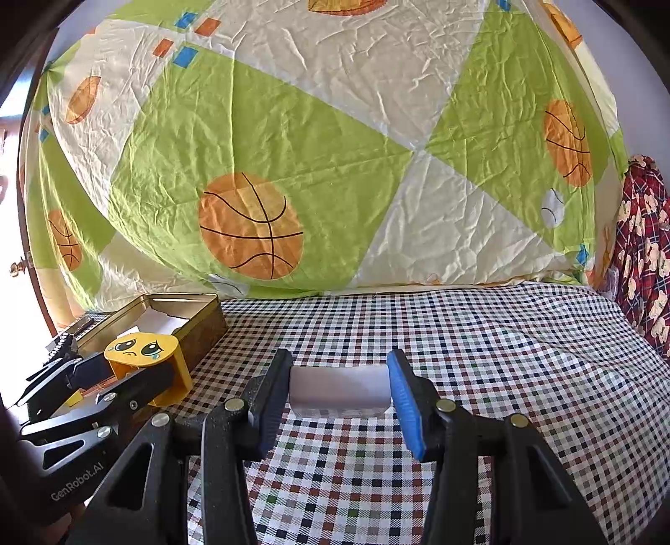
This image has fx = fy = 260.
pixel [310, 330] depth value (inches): 12.8
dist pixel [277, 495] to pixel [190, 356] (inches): 7.7
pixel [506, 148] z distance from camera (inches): 11.0
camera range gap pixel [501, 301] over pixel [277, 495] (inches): 7.7
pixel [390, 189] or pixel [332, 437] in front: pixel [332, 437]
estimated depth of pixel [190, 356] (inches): 10.3
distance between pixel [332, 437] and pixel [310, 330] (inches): 6.4
